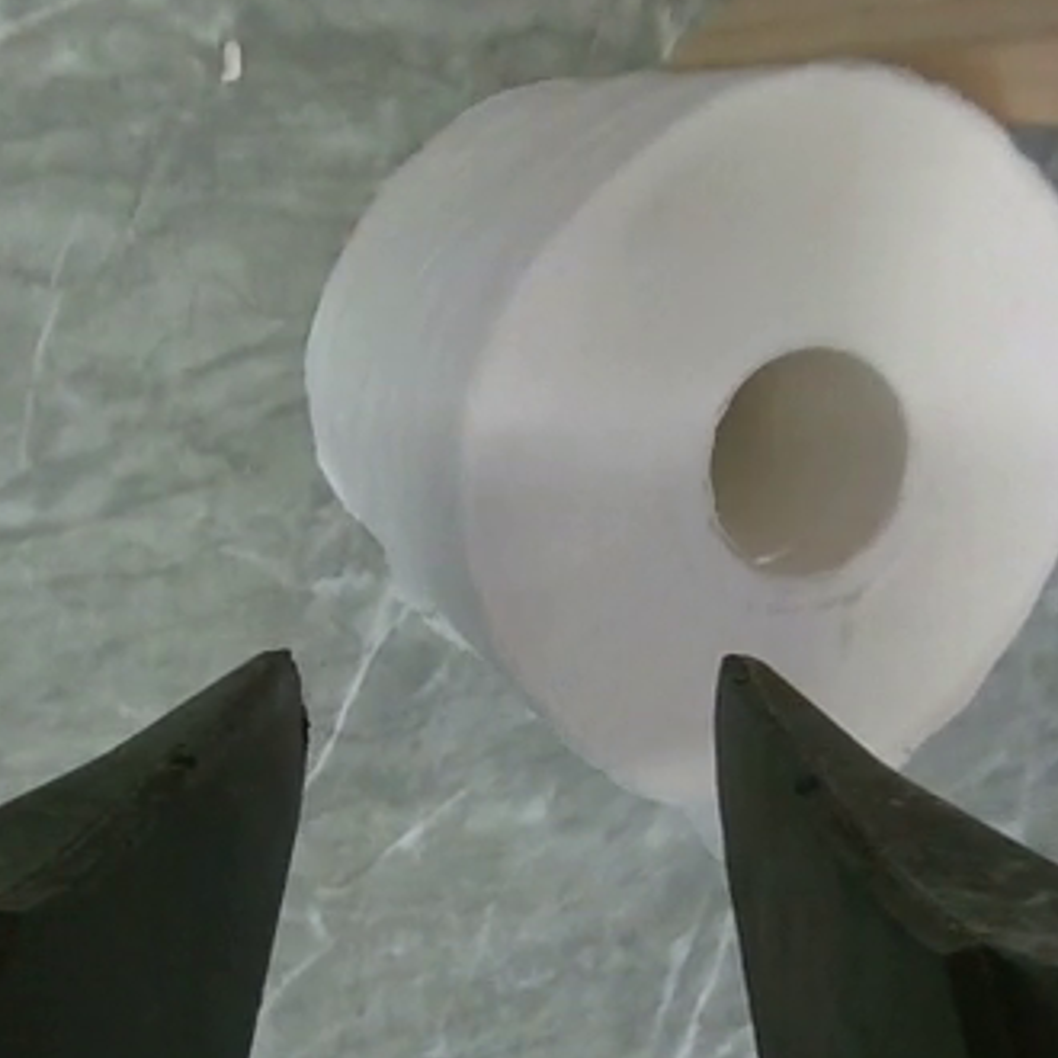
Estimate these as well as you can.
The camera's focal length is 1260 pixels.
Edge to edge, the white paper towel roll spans 5.3 inches.
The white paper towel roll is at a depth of 6.9 inches.
